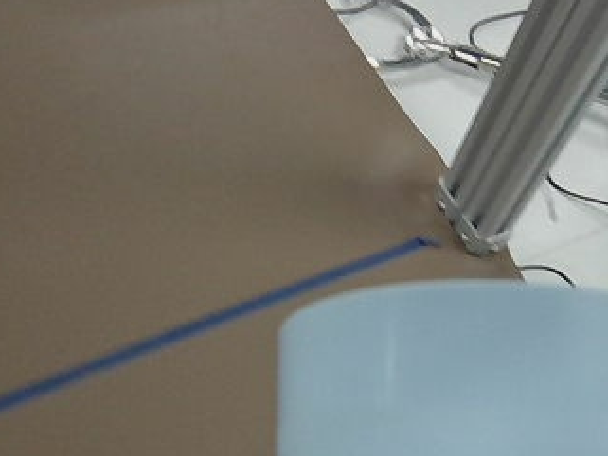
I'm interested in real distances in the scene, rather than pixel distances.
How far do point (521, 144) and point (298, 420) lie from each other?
44.3cm

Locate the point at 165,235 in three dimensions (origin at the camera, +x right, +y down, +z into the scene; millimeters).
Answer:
(-94, 5, 614)

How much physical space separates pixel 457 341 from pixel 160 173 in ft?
1.67

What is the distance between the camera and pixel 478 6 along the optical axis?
3.157ft

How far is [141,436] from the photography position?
1.775ft

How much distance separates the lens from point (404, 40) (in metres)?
0.91

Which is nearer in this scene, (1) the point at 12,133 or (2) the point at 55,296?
(2) the point at 55,296

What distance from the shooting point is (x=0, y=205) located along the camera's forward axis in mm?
602

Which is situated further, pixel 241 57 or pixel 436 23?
pixel 436 23

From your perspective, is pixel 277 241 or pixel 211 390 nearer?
pixel 211 390

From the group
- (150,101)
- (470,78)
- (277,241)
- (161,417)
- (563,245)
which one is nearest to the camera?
(161,417)

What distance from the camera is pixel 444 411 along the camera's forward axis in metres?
0.14

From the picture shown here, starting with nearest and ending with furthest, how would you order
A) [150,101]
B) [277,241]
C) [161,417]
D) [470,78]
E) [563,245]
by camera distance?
1. [161,417]
2. [277,241]
3. [150,101]
4. [563,245]
5. [470,78]

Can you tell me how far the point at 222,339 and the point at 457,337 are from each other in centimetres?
44.3

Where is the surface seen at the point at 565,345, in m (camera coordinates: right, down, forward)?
(0.045, 0.021, 0.149)

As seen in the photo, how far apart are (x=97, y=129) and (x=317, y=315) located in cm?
50.8

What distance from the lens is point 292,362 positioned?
17.4 cm

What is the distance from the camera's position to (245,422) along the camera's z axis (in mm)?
557

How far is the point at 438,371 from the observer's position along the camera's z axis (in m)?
0.15

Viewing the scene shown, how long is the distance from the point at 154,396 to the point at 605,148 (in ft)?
1.83

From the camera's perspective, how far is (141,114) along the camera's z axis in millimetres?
662

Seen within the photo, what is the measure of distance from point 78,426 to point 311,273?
183 millimetres

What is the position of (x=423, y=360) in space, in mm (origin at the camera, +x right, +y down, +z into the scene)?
(21, 23, 150)
